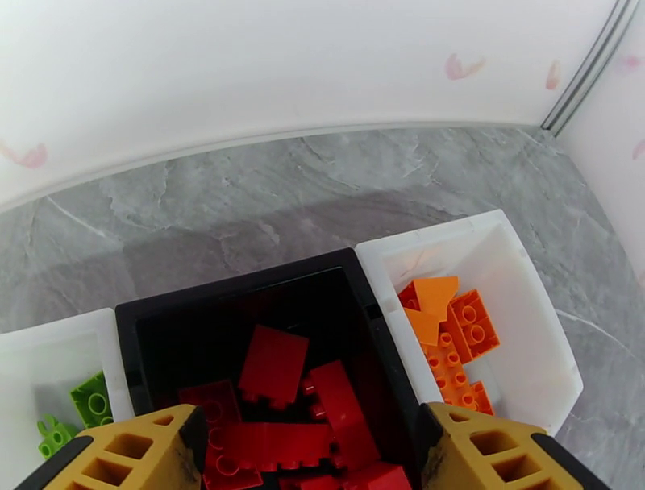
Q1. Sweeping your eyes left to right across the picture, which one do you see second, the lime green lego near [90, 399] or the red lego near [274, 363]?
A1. the red lego

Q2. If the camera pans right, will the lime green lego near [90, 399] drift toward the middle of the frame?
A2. no

